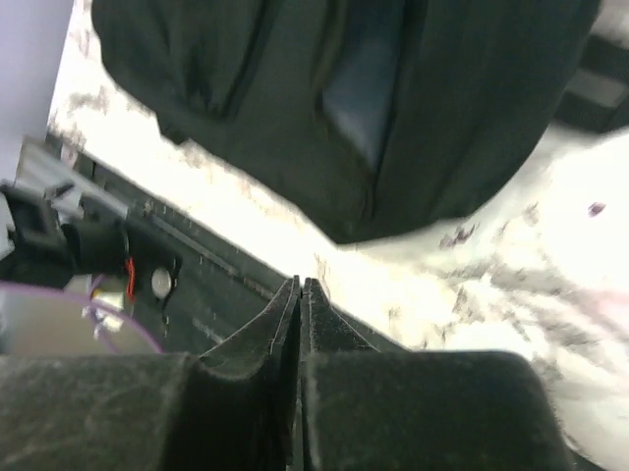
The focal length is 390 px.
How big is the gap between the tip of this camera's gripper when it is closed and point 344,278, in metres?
0.167

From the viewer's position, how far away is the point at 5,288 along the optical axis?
0.332 meters

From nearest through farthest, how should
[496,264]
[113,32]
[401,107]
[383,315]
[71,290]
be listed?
[401,107]
[496,264]
[383,315]
[113,32]
[71,290]

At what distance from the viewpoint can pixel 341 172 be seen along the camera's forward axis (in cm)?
23.4

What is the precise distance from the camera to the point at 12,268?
328mm

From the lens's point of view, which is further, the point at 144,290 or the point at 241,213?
the point at 144,290

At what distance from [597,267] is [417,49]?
16.8cm

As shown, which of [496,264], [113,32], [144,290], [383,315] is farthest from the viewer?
[144,290]

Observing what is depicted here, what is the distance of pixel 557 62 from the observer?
0.182m

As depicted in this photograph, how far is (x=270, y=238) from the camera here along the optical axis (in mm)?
350

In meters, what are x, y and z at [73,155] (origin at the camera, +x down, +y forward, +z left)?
(-0.114, 0.522, 0.335)

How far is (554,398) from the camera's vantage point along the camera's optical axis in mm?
240

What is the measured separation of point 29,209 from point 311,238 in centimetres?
25.8

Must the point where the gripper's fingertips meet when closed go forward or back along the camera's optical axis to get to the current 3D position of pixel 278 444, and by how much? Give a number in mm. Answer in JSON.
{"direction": "back", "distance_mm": 80}

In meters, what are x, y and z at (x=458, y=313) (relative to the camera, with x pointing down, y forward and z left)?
(0.053, 0.269, -0.099)

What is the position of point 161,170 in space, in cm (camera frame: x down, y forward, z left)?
(-7.6, 42.6, 17.3)

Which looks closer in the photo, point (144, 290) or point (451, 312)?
point (451, 312)

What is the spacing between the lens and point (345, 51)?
17.9cm

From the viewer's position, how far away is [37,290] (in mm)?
361

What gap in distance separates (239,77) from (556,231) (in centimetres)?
23.8

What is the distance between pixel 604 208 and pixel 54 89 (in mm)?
706

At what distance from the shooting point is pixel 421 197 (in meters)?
0.217

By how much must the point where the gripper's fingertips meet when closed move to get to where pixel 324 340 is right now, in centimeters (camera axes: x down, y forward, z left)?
(0.3, -6.4, -0.7)

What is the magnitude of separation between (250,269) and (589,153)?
27.7 centimetres

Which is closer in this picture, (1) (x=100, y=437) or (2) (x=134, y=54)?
(1) (x=100, y=437)

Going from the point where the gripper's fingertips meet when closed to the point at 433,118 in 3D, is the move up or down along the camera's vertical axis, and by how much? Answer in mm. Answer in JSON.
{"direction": "up", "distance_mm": 80}

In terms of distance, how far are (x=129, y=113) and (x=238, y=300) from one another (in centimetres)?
27.0
